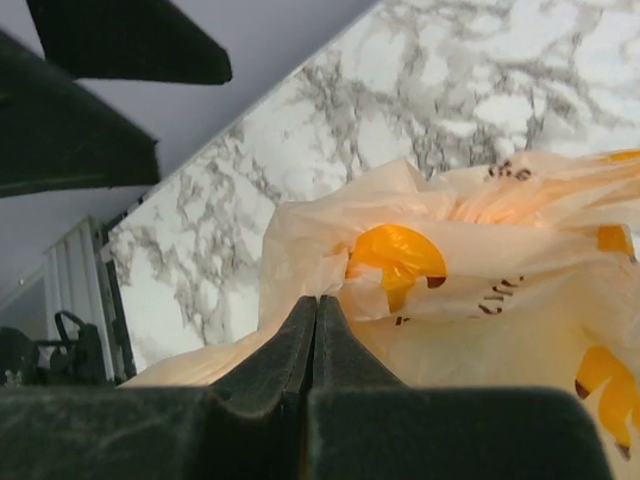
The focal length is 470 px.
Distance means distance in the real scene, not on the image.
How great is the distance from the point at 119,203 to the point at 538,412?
0.746 metres

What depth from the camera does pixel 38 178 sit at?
11.8cm

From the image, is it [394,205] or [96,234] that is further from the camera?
[96,234]

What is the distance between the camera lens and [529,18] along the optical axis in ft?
1.506

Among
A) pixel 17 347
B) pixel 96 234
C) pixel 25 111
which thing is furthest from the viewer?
pixel 96 234

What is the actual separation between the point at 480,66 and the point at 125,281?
18.65 inches

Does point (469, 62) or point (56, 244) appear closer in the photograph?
point (469, 62)

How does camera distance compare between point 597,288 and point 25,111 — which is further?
point 597,288

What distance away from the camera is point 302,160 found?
1.722 ft

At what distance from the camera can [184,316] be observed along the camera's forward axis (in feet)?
1.650

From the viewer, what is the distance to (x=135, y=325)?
21.05 inches

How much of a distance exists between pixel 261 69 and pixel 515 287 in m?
0.572

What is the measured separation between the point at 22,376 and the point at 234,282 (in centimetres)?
20.7

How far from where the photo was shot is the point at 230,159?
0.592 meters

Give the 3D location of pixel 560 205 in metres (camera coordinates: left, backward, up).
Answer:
(-0.077, -0.146, 0.011)

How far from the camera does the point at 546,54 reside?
1.408 feet

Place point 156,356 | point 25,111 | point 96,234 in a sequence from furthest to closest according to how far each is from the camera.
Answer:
point 96,234, point 156,356, point 25,111

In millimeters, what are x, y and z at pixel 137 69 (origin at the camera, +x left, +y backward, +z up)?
(75, -194, 70)

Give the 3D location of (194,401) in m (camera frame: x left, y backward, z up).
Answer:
(0.009, -0.033, -0.011)

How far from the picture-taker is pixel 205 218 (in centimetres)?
56.2

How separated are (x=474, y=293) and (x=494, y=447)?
0.410 feet

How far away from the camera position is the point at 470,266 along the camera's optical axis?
146 millimetres

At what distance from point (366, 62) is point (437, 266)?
461 millimetres
